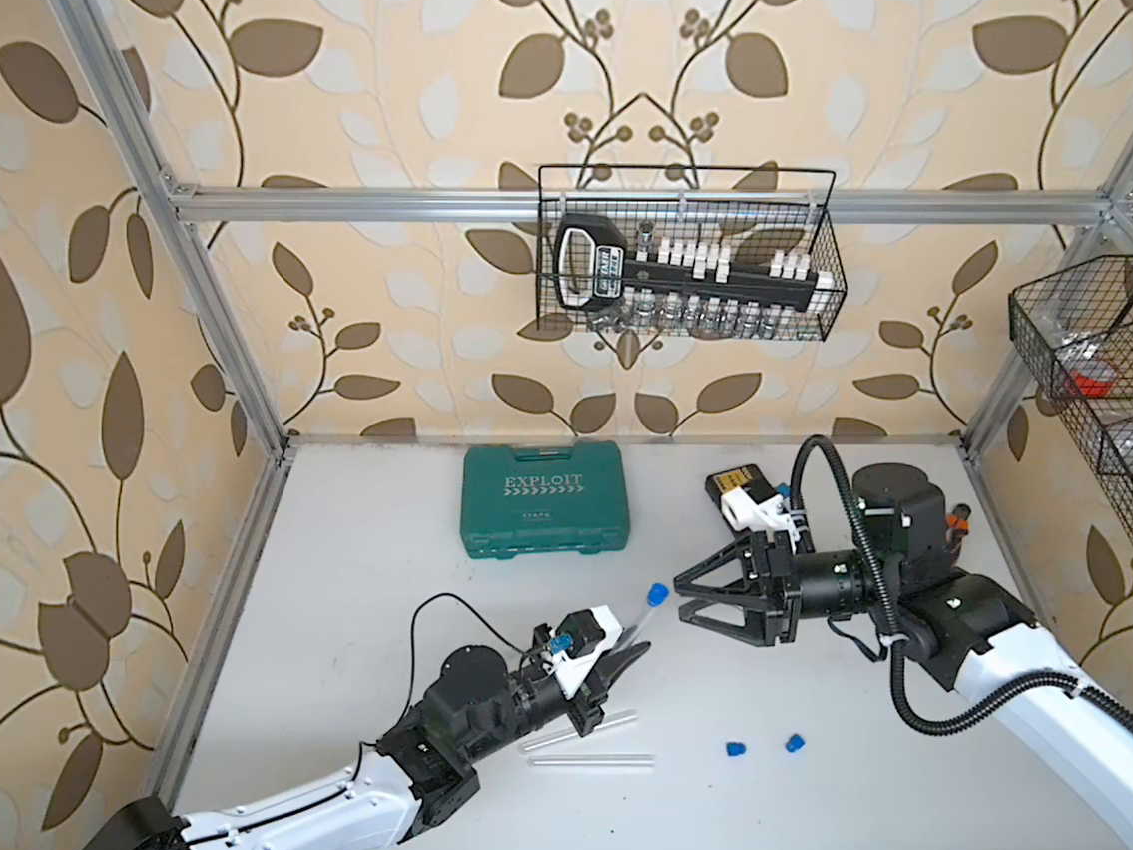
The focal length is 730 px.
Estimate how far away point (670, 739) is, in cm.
89.3
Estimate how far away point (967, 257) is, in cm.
101.0
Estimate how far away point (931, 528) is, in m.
0.570
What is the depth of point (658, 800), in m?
0.875
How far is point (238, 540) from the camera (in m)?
1.162
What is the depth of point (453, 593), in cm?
66.1
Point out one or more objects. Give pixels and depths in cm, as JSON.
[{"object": "aluminium frame post", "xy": [210, 273], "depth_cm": 102.0}, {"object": "green plastic tool case", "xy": [520, 497], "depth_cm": 108.9}, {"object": "black socket holder rail", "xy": [592, 269], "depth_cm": 86.4}]
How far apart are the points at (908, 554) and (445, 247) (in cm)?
72.4
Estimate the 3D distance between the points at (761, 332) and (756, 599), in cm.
43.0
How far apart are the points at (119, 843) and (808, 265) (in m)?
0.813
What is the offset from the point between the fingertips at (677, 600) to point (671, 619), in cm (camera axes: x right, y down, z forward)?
-0.2, 2.1, 2.6
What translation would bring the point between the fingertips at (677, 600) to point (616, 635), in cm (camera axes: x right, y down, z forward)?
-5.6, 2.8, -2.3
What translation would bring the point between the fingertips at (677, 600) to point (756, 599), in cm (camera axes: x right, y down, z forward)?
5.5, -0.9, -6.6
